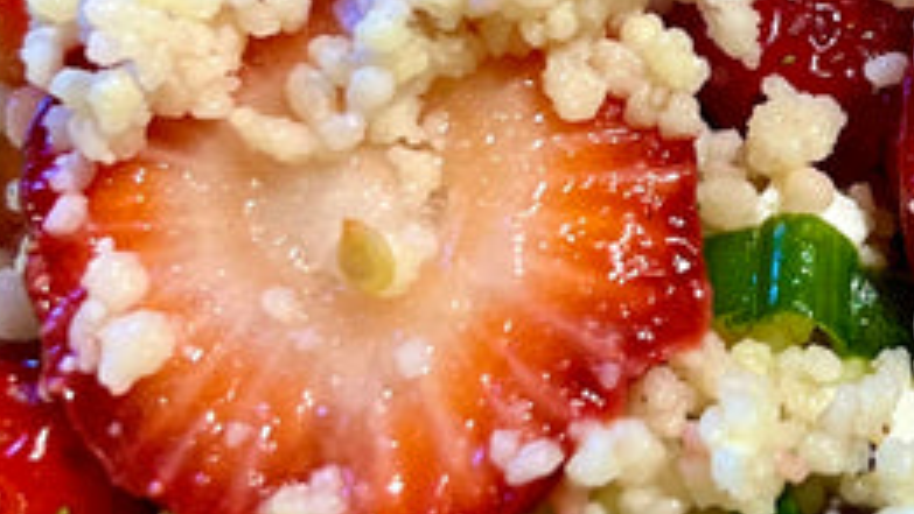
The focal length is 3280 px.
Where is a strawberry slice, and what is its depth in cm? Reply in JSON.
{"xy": [365, 316], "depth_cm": 16.1}
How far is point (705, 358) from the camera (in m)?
0.162
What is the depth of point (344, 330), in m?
0.161
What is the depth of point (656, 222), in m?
0.163
